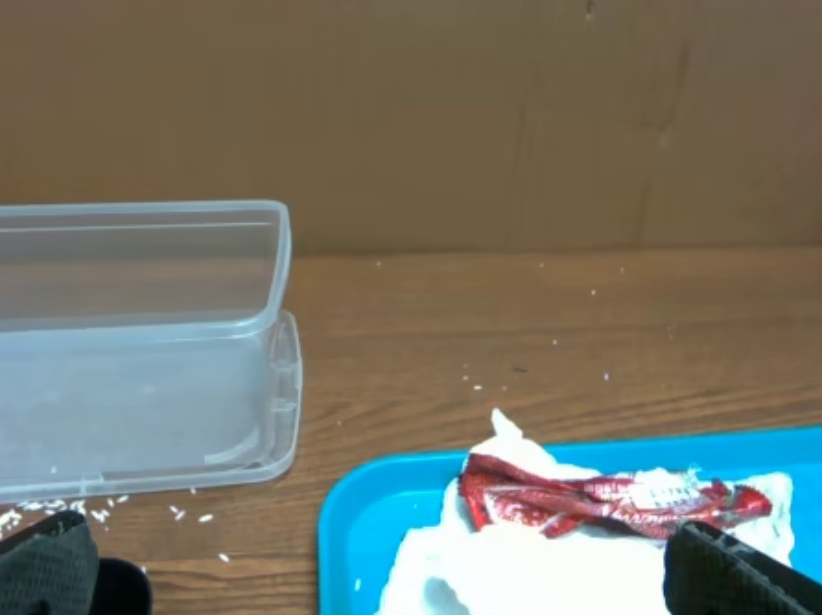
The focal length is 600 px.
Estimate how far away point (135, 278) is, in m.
0.46
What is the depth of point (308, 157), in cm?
56.6
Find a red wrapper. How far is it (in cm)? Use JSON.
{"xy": [636, 503], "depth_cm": 28.3}
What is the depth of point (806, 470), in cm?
34.8
